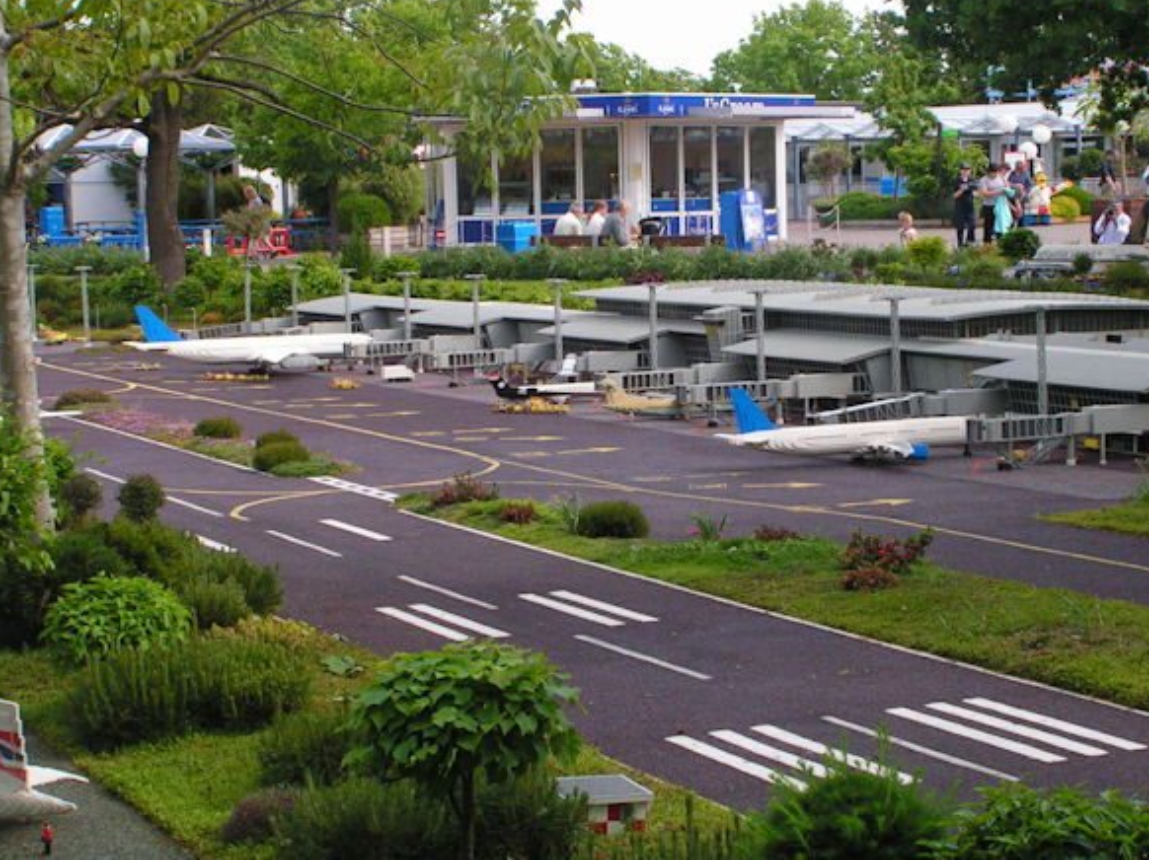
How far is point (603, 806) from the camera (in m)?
6.534
